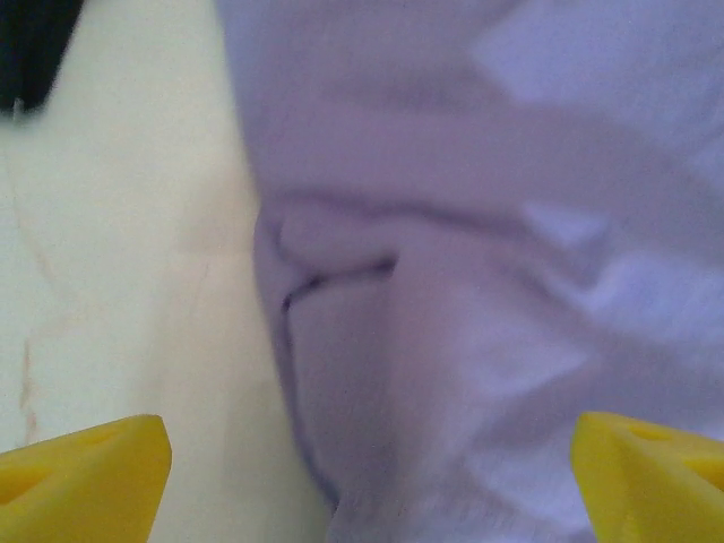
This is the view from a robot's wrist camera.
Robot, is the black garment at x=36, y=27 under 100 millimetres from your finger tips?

No.

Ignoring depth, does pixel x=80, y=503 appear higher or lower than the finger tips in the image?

Lower.

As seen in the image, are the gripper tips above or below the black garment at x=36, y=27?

Below.

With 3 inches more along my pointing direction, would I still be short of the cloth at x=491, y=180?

Yes.

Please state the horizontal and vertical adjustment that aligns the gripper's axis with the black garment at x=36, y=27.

136 millimetres left, 83 millimetres up.

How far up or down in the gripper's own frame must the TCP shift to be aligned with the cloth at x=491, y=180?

22 millimetres up.

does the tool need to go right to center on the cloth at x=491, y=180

Yes.

